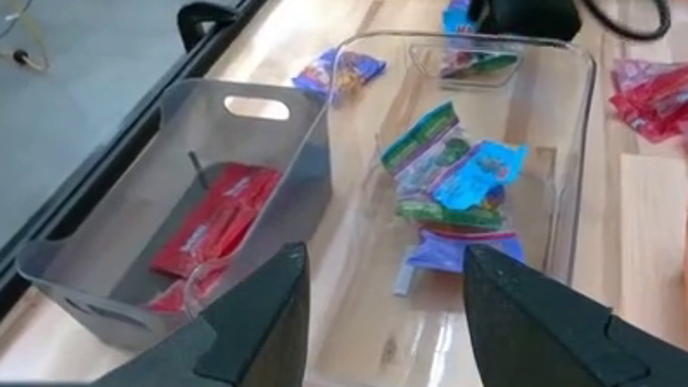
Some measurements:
point (146,16) z distance from camera ... 279 centimeters
point (609,175) z distance from camera ... 41 centimeters
point (113,109) z distance from camera ... 223 centimeters
point (299,104) z distance from camera ... 41 centimeters
point (213,228) z distance from camera ... 42 centimeters
